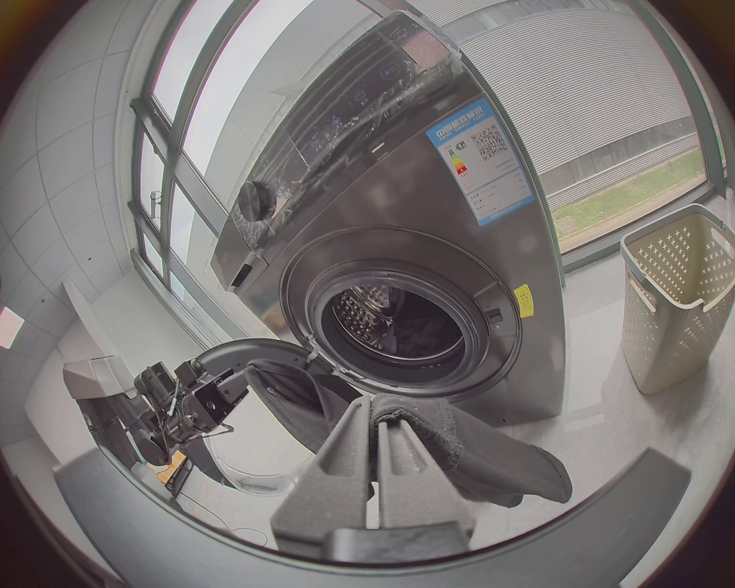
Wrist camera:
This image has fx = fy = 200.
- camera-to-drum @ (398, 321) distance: 25.4 in
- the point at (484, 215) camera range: 7.0 in
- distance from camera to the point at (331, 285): 12.5 in
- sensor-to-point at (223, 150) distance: 34.3 in
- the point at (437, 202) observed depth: 7.4 in
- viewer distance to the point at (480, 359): 12.3 in
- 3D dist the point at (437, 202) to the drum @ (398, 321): 19.5 in
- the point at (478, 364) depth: 12.7 in
